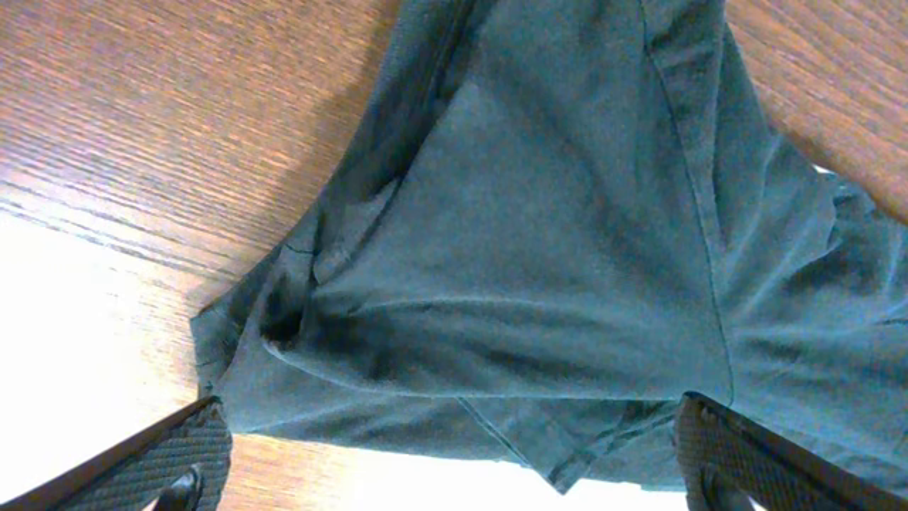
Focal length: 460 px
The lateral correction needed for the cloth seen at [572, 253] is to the right.
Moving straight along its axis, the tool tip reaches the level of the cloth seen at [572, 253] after 0.109 metres.
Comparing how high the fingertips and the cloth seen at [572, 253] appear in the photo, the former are lower.
